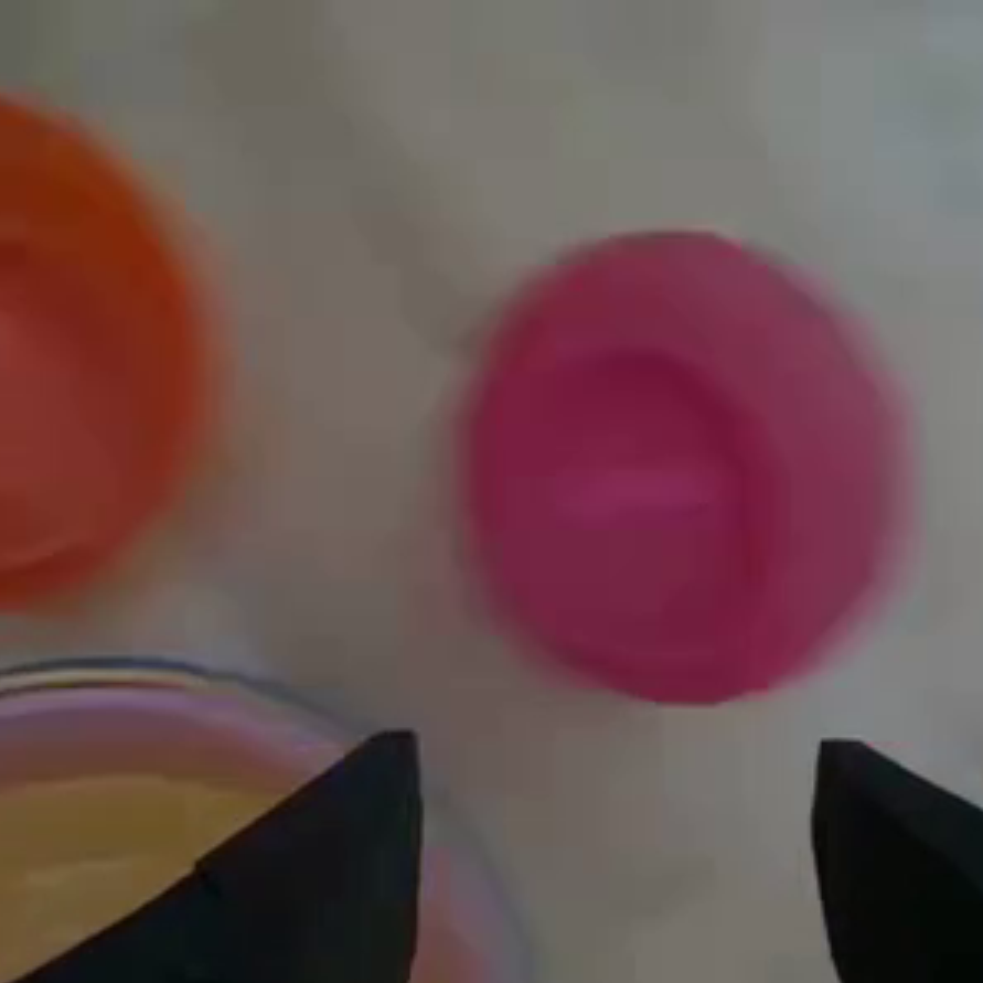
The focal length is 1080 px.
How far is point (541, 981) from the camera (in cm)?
29.2
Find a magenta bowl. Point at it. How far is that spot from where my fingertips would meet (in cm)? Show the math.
Where the fingertips would meet: pixel (616, 781), depth ≈ 10.9 cm
Magenta bowl: pixel (680, 465), depth ≈ 31.0 cm
Forward = object depth − fingertip depth = 31.0 − 10.9 = 20.1 cm
Right of the fingertips ≈ 3.8 cm
Down from the fingertips ≈ -5.7 cm
Straight-line distance = √(forward² + right² + down²) = √(20.1² + 3.8² + (-5.7)²) = 21.2 cm
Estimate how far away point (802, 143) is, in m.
0.330
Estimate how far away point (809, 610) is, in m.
0.287
